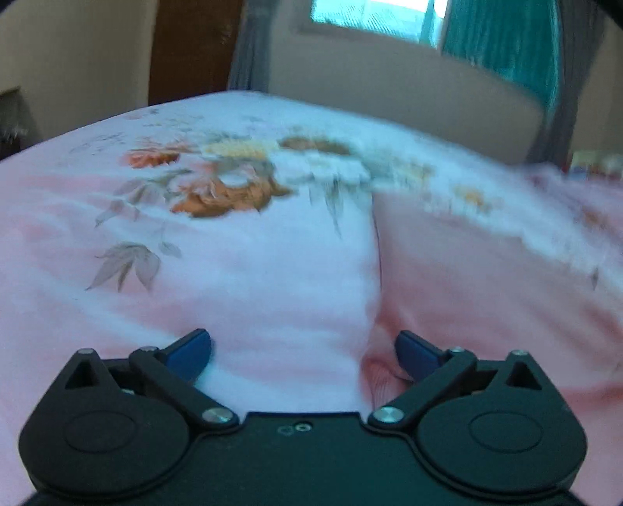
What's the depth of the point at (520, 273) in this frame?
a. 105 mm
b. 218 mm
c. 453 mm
b. 218 mm

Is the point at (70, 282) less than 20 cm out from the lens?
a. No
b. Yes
b. Yes

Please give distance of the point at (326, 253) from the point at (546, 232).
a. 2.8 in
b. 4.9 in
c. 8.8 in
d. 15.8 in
d. 15.8 in

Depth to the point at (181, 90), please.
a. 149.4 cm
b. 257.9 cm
a. 149.4 cm

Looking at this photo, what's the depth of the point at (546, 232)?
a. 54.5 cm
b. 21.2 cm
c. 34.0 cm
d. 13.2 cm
c. 34.0 cm

